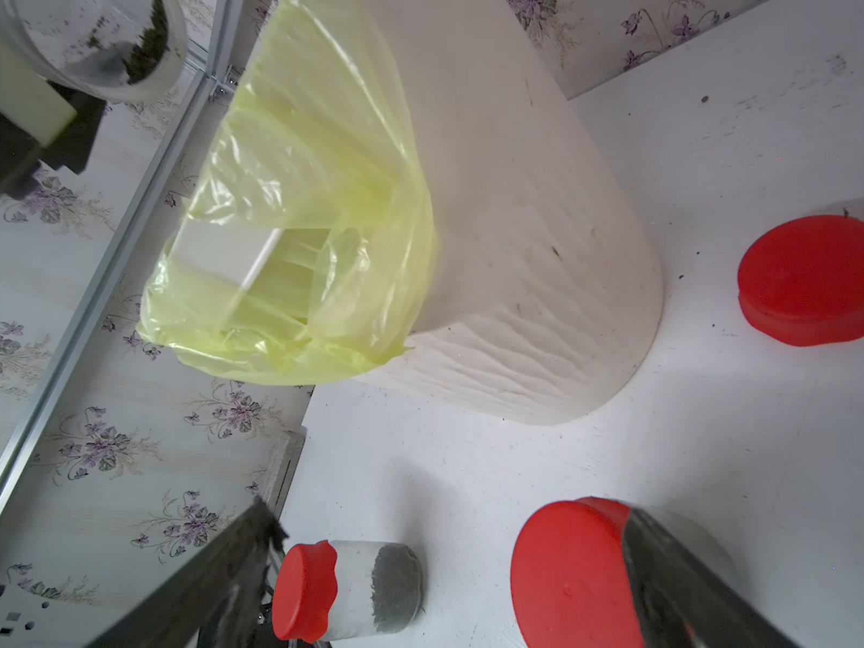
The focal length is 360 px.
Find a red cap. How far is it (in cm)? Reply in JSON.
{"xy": [306, 584], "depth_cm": 30.6}
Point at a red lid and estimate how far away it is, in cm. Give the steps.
Location: (822, 275)
Endpoints: (813, 216), (829, 342)
Size in pixels = √((829 − 813)² + (342 − 216)²) = 127 px
Real size ≈ 7.1 cm
Depth = focal length × real size / size in pixels = 360 × 7.1 / 127 = 20.1 cm
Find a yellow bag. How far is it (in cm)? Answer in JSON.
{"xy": [310, 167], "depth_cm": 11.3}
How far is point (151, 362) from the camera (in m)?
0.661
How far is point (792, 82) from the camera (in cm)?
28.2
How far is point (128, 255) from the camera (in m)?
0.609
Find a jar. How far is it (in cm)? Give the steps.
Location: (350, 588)
Endpoints: (275, 591), (422, 591)
Size in pixels = 422 − 275 = 147 px
Real size ≈ 13.9 cm
Depth = focal length × real size / size in pixels = 360 × 13.9 / 147 = 34.0 cm
